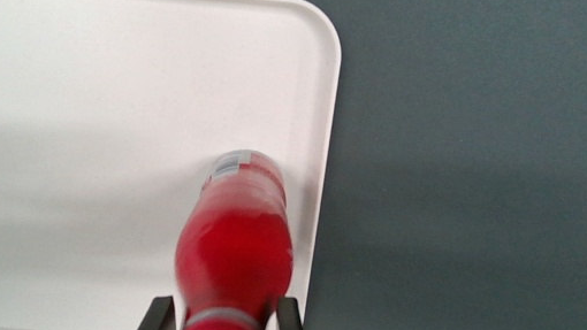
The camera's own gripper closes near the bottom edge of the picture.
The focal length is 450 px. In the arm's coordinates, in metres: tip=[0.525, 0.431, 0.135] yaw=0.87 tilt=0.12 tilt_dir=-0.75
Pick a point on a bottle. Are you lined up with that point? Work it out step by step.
Bottle: at (235, 248)
Spot straight below the gripper: (219, 321)
Gap right in the picture ~ 0.006 m
Gap up in the picture ~ 0.021 m
Picture right, in the arm's axes = (cos(yaw), sin(yaw)) = (cos(0.87), sin(0.87)) = (0.645, 0.764)
Picture up, in the arm's axes = (-sin(yaw), cos(yaw)) = (-0.764, 0.645)
Move = gap right * picture right + gap up * picture up = 0.006 * (0.645, 0.764) + 0.021 * (-0.764, 0.645) = (-0.012, 0.018) m
Goal = tip + move = (0.525, 0.431) + (-0.012, 0.018) = (0.513, 0.449) m
Distance to move = sqrt((-0.012)**2 + 0.018**2) = 0.022 m
Lined up (within 0.02 m)? 0.022 >= 0.02, so no
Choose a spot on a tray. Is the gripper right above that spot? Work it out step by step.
Tray: at (55, 112)
Spot straight below the gripper: (219, 321)
Gap right in the picture ~ -0.114 m
Gap up in the picture ~ 0.058 m
Picture right, in the arm's axes = (cos(yaw), sin(yaw)) = (cos(0.87), sin(0.87)) = (0.645, 0.764)
Picture up, in the arm's axes = (-sin(yaw), cos(yaw)) = (-0.764, 0.645)
Move = gap right * picture right + gap up * picture up = -0.114 * (0.645, 0.764) + 0.058 * (-0.764, 0.645) = (-0.118, -0.050) m
Goal = tip + move = (0.525, 0.431) + (-0.118, -0.050) = (0.407, 0.381) m
Distance to move = sqrt((-0.118)**2 + (-0.050)**2) = 0.128 m
Lined up (within 0.02 m)? 0.128 >= 0.02, so no
